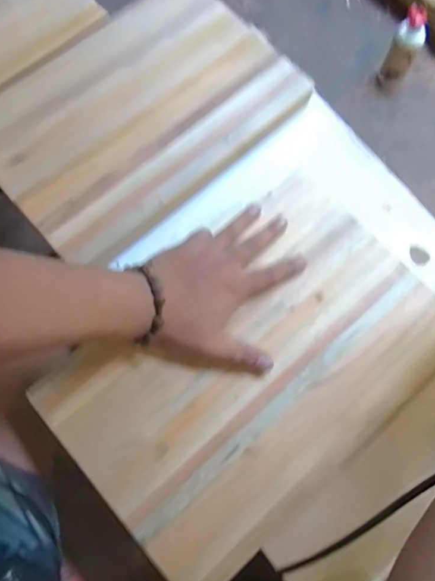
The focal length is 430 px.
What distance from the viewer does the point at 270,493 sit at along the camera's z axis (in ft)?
1.291

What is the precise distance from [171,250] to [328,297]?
0.557 feet

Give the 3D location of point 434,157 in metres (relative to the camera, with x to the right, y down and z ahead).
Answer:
(0.575, -0.349, 1.179)

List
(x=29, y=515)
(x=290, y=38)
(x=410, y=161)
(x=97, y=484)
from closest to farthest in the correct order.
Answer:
(x=97, y=484) < (x=29, y=515) < (x=410, y=161) < (x=290, y=38)

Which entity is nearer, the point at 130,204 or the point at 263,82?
the point at 130,204

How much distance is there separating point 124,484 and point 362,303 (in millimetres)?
294

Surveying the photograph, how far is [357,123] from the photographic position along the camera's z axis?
1.240m

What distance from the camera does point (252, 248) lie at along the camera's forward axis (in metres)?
0.463

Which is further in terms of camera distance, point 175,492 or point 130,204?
point 130,204

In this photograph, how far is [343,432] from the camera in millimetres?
408

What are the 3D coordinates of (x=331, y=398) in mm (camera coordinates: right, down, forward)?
(110, 105, 419)

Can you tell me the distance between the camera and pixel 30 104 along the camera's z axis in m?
0.550

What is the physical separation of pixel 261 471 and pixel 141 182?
34.4cm

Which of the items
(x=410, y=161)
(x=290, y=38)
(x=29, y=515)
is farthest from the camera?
(x=290, y=38)

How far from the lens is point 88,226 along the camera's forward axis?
0.499 meters

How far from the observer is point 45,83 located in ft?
1.844

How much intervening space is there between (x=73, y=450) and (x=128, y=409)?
0.061m

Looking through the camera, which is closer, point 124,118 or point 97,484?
point 97,484

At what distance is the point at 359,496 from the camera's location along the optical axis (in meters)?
0.431

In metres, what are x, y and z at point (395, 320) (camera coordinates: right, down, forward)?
(0.183, 0.031, 0.449)

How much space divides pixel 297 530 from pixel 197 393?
0.167m

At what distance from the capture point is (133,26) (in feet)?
1.920

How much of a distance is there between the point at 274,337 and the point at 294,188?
0.177 metres
